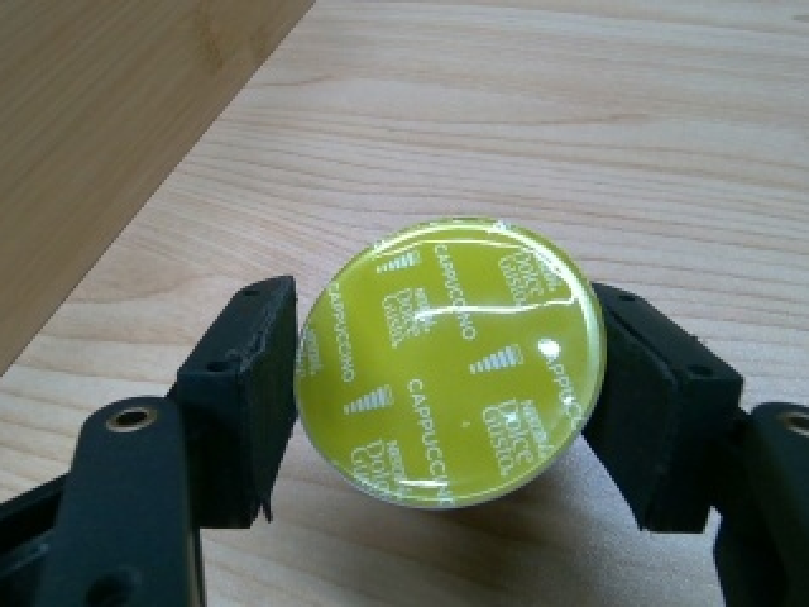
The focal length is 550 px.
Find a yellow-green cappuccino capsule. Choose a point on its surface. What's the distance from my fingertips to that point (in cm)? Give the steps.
Where the fingertips would meet: pixel (431, 335), depth: about 11.2 cm
Yellow-green cappuccino capsule: pixel (451, 357), depth: about 7.8 cm
Ahead = object depth - fingertip depth = 7.8 - 11.2 = -3.4 cm
Right of the fingertips: about 0.0 cm
Down from the fingertips: about 0.1 cm
Distance = sqrt(ahead^2 + right^2 + down^2) = sqrt((-3.4)^2 + 0.0^2 + 0.1^2) = 3.4 cm
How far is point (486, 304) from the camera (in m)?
0.081
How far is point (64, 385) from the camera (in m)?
0.151
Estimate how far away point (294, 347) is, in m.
0.091
